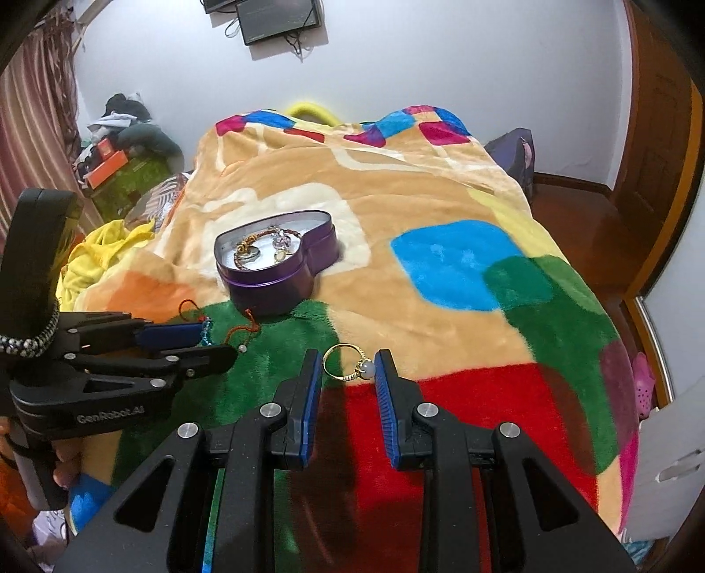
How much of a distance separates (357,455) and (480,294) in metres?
0.12

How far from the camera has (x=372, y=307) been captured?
0.16 meters

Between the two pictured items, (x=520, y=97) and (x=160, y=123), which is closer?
(x=520, y=97)

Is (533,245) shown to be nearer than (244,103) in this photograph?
Yes

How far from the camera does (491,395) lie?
107 millimetres

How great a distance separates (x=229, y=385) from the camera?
0.14 meters

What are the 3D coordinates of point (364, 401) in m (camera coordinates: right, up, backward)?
(0.010, -0.052, -0.122)

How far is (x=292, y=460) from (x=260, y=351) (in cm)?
10.1

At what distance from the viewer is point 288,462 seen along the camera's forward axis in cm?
6.3

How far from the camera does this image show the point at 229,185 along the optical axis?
1.127 feet

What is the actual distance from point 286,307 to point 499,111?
1.56m

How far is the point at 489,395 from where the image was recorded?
10.7cm

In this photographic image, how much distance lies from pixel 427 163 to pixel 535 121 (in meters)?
1.25

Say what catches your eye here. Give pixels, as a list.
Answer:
- gold ring (348, 363)

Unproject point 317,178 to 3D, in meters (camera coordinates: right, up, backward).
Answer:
(-0.032, 0.135, -0.304)

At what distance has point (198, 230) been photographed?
11.23 inches

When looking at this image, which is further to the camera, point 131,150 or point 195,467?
point 131,150

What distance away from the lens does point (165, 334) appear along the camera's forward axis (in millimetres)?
157
